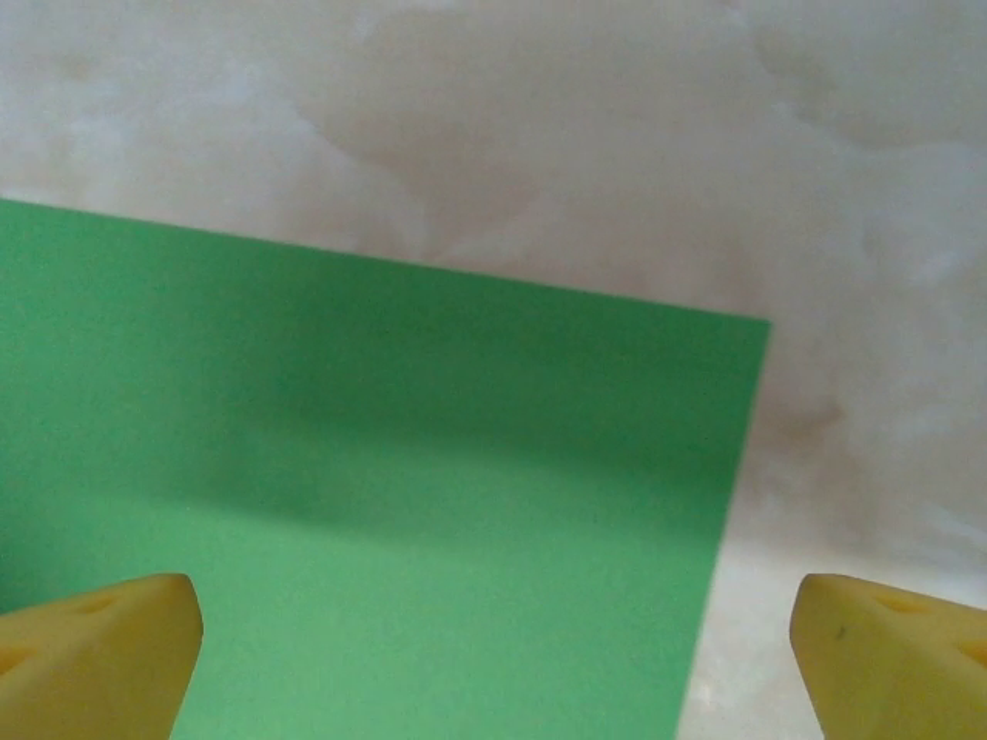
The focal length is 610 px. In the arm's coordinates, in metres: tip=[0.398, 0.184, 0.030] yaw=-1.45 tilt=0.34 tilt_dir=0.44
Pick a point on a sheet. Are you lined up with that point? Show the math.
Sheet: pixel (386, 461)
Going straight down, the gripper lands at: (508, 555)
Offset right in the image: about -0.022 m
Offset up in the image: about 0.017 m
Image right, in the arm's axes = (cos(yaw), sin(yaw)) = (cos(-1.45), sin(-1.45)) = (0.121, -0.993)
Image up, in the arm's axes = (-sin(yaw), cos(yaw)) = (0.993, 0.121)
Move = offset right * image right + offset up * image up = -0.022 * (0.121, -0.993) + 0.017 * (0.993, 0.121) = (0.014, 0.024) m
New position = tip + move = (0.398, 0.184) + (0.014, 0.024) = (0.412, 0.208) m
Distance to move = sqrt(0.014^2 + 0.024^2) = 0.028 m
Lined up (within 0.02 m)? 0.028 >= 0.02, so no
